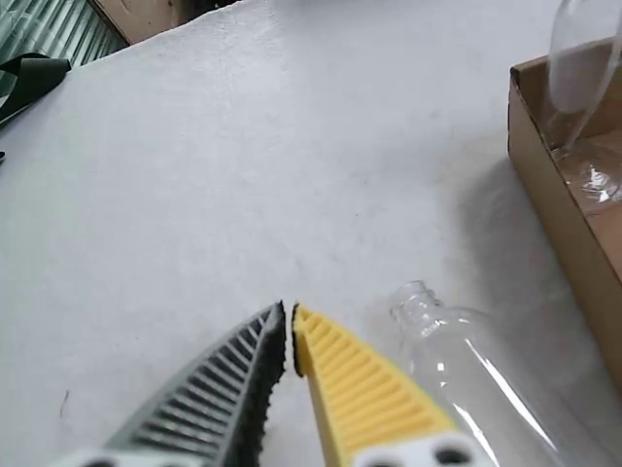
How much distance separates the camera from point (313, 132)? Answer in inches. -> About 11.5 in.
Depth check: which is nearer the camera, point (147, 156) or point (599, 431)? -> Point (599, 431).
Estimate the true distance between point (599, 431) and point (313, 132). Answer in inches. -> About 8.6 in.
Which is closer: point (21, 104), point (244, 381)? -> Point (244, 381).
